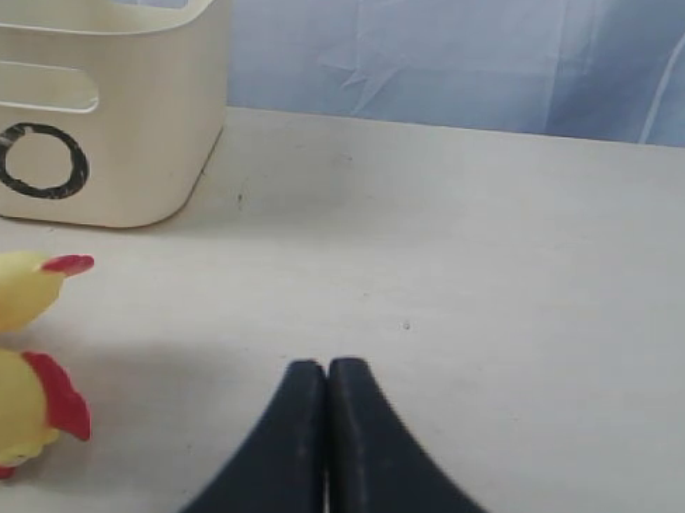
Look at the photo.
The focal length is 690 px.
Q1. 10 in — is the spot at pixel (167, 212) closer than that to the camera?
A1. No

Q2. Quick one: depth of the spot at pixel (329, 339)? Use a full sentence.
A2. Seen from the camera, the spot at pixel (329, 339) lies at a depth of 414 mm.

